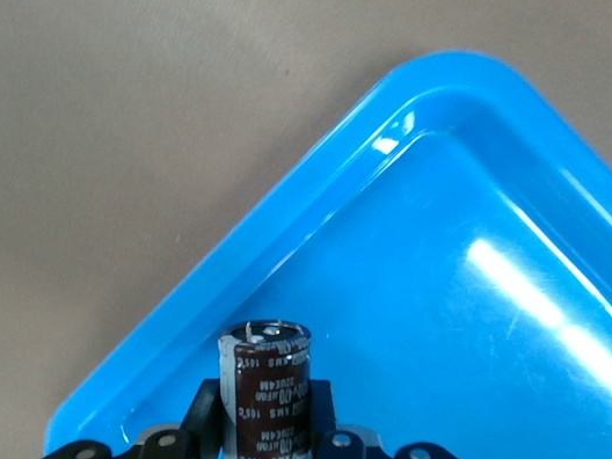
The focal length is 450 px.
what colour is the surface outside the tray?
it's a greyish brown.

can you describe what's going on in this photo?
a black gripper at the bottom edge is holding a dark brown cylindrical capacitor with pale printing on it. behind it is a shiny blue tray resting on a plain greyish-brown surface, with bright light reflecting off the tray.

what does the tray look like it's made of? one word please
plastic

If I'm looking through this camera, how far away is the tray at x=267, y=247, in metres?
0.172

